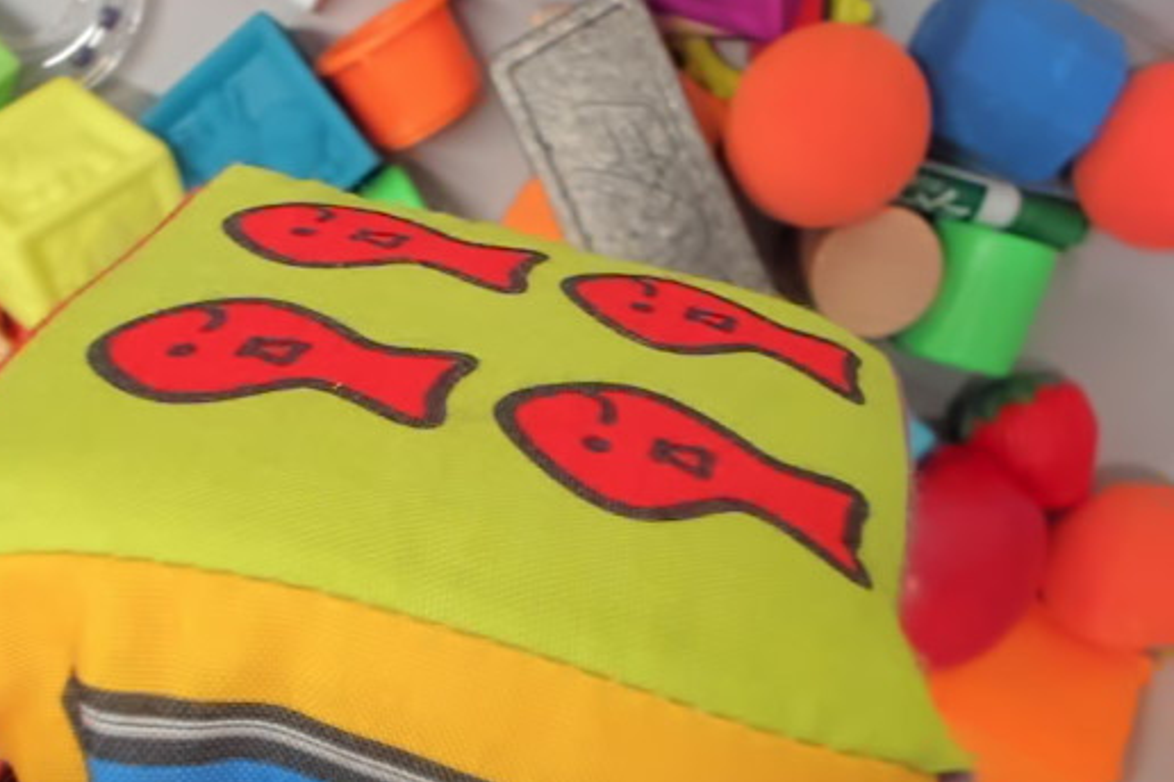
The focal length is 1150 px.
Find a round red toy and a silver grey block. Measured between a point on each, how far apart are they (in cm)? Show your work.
Round red toy: pixel (979, 533), depth ~ 38.3 cm
Silver grey block: pixel (590, 89), depth ~ 35.6 cm
Difference across the image ~ 19.0 cm
Depth difference = 38.3 - 35.6 = 2.7 cm
Straight-line distance = sqrt(difference across the image**2 + depth difference**2) = sqrt(19.0**2 + 2.7**2) = 19.2 cm
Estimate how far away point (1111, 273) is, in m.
0.43
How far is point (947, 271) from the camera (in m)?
0.39
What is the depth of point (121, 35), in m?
0.39
